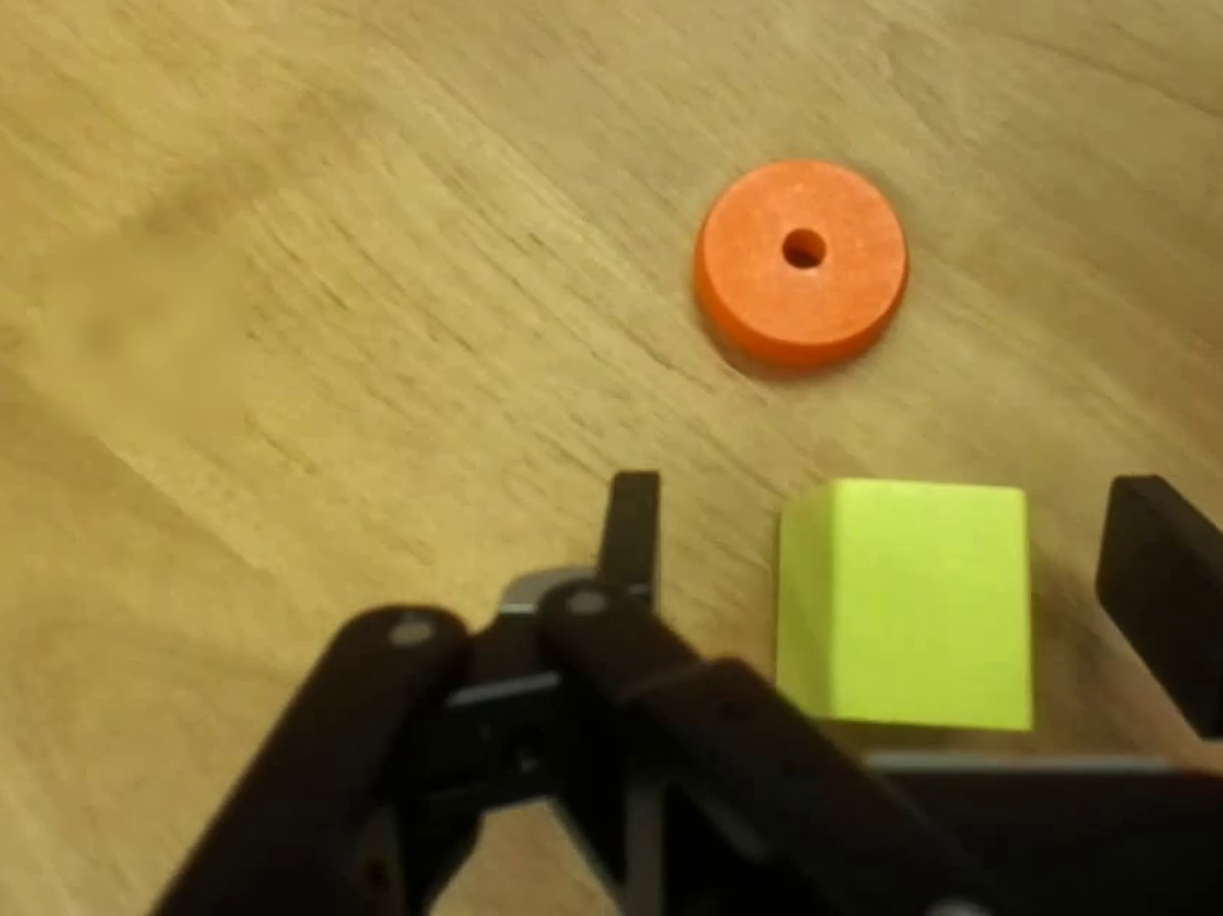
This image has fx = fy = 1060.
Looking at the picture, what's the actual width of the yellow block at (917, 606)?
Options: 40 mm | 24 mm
40 mm
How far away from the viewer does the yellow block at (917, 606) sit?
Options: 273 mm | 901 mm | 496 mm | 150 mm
150 mm
